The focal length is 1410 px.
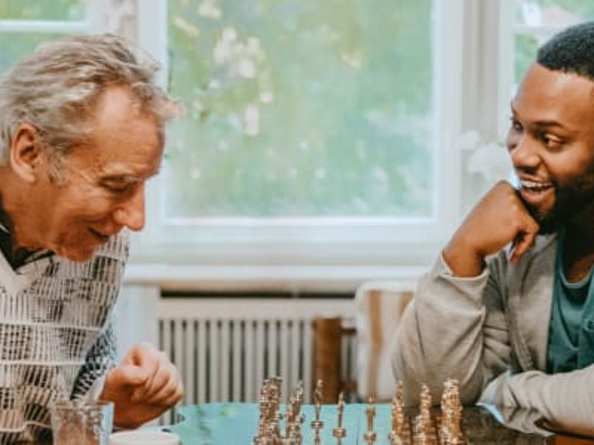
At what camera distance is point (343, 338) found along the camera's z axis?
12.6 ft

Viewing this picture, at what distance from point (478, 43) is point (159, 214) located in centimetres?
105

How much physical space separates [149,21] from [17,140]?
7.99 ft

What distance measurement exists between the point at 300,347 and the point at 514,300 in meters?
1.90

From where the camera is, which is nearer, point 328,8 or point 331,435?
point 331,435

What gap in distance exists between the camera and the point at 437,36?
4.13 meters

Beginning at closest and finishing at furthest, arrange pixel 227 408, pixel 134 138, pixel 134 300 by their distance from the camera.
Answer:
1. pixel 134 138
2. pixel 227 408
3. pixel 134 300

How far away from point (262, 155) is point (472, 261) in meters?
2.13

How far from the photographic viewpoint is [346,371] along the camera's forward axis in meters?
3.88

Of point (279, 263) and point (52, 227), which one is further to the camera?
point (279, 263)

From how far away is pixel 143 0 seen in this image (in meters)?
4.01

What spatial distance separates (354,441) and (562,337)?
0.43 m

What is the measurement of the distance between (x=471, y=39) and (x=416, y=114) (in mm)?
280

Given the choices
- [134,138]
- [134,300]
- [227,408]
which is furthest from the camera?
[134,300]

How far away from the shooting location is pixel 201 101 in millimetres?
4087

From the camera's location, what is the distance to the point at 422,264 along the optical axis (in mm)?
4116

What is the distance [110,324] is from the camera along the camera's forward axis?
1.96 meters

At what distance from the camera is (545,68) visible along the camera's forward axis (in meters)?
1.95

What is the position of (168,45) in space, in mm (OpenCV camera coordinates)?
(-372, -514, 4083)

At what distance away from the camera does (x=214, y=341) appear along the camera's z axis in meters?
3.96

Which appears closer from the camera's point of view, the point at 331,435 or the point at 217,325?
the point at 331,435

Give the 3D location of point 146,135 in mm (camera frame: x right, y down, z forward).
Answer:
(-174, -100, 1630)

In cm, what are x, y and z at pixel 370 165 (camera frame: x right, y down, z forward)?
(22, -17, 419)
